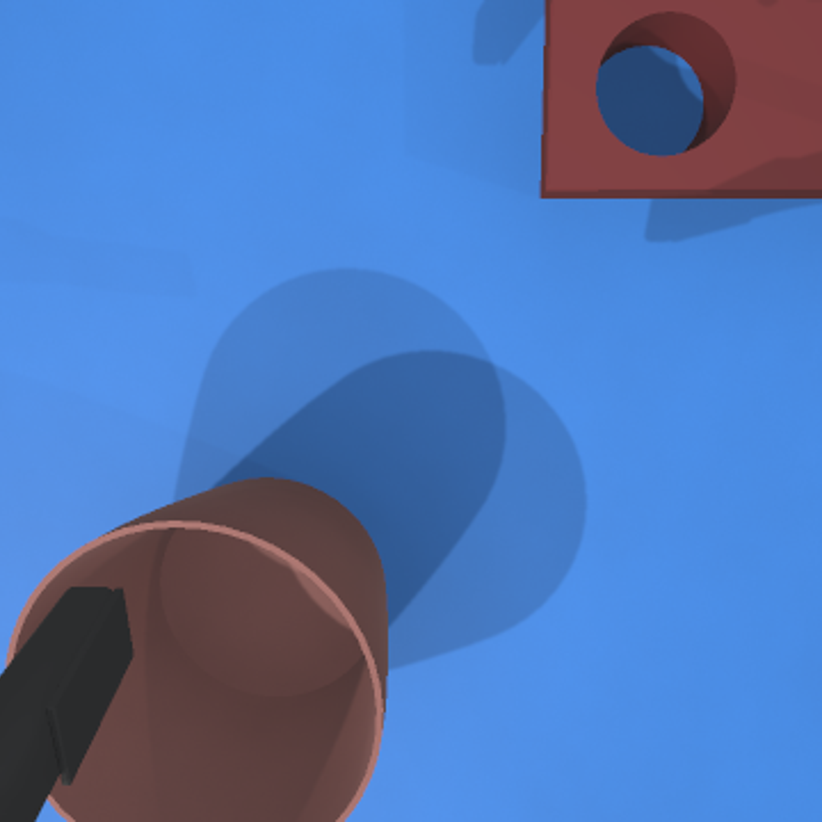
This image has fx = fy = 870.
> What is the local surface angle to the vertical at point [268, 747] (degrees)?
8°
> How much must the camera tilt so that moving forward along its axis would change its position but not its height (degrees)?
78°
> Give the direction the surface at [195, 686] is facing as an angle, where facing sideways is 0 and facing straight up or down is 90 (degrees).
9°
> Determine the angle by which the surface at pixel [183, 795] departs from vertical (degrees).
6°
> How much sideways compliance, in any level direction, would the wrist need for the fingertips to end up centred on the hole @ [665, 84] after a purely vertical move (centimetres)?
8.3 centimeters
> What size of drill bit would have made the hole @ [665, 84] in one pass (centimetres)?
2.8 centimeters
